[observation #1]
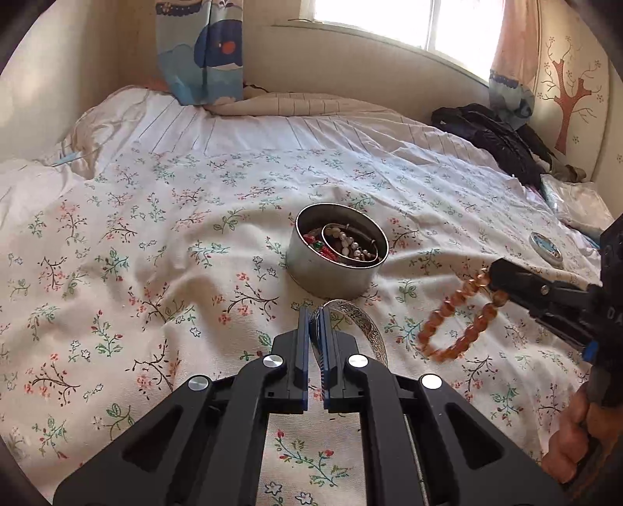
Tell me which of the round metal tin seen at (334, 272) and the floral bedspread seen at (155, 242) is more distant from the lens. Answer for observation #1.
the floral bedspread
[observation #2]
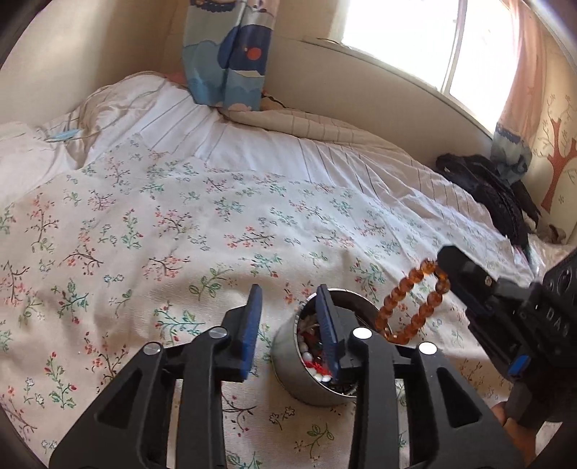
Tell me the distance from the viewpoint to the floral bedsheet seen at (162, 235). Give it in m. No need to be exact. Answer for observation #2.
approximately 0.25 m
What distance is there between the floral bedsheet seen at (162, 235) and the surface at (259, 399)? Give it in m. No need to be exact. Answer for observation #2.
approximately 0.22 m
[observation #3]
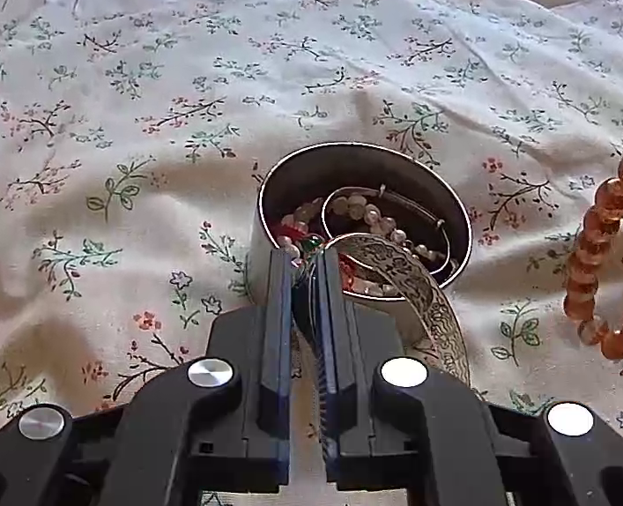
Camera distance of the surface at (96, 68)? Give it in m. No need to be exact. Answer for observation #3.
approximately 0.39 m
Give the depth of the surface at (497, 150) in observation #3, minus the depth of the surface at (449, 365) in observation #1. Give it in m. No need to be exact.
0.13 m
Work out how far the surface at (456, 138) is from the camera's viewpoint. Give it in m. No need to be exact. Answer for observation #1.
approximately 0.70 m
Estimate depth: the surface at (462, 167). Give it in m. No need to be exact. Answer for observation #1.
approximately 0.59 m
